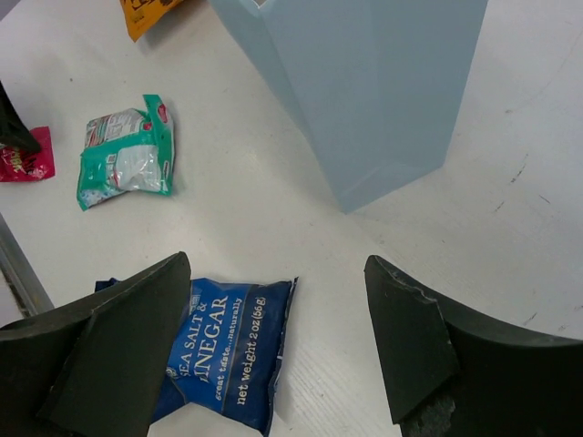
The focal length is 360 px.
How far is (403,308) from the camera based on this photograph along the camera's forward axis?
10.3 centimetres

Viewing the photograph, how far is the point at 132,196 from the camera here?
459 mm

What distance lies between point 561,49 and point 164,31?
19.77 inches

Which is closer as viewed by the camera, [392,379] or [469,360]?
[469,360]

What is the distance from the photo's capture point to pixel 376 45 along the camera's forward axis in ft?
0.565

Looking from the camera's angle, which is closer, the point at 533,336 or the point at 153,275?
the point at 533,336

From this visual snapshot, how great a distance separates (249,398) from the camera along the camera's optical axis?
12.08 inches

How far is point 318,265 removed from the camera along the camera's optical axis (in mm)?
370

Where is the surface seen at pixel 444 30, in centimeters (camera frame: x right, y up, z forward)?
(7.9, 10.0, 18.2)

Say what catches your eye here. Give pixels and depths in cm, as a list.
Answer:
- teal-white pouch [128,159]: 43.4 cm
- blue chip bag [223,351]: 31.6 cm
- orange bag [150,14]: 48.3 cm

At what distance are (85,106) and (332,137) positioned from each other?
1.518 ft

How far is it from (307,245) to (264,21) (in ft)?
0.865

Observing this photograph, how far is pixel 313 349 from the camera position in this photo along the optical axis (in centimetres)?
35.0

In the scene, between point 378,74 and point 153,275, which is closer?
point 153,275

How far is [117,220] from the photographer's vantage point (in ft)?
1.491

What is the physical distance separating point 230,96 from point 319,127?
11.08 inches

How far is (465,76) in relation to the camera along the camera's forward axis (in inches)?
8.95

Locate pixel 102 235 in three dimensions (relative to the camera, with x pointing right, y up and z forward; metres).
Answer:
(-0.243, -0.015, 0.456)
